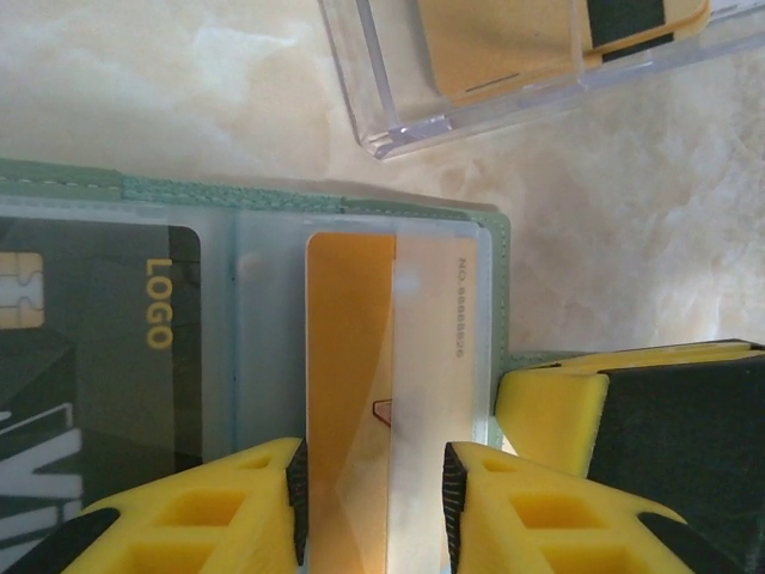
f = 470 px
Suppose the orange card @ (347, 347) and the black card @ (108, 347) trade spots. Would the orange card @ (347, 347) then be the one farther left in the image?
yes
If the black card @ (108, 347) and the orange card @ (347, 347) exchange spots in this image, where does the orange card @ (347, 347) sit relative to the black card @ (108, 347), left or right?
left
